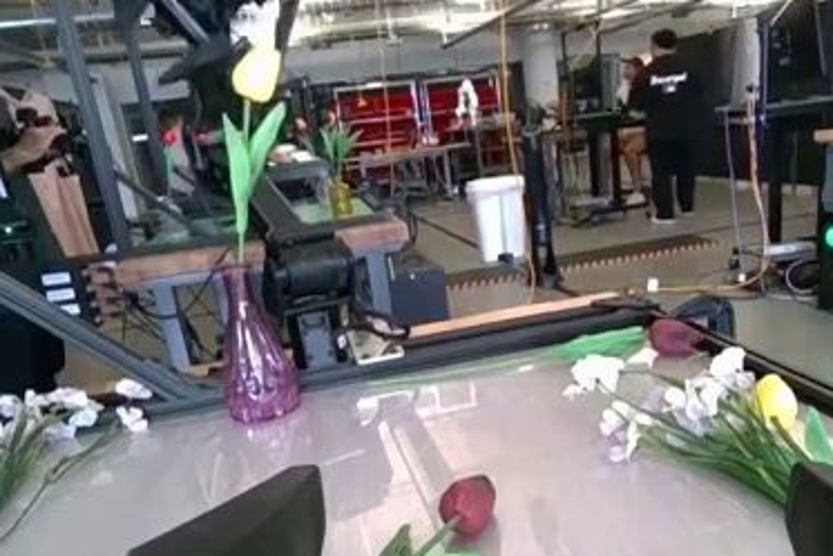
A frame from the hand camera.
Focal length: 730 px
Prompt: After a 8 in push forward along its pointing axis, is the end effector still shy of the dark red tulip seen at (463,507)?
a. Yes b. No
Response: a

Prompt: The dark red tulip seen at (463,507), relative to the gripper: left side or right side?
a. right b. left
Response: b

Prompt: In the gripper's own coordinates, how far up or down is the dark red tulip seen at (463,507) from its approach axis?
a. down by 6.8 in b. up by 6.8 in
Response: a

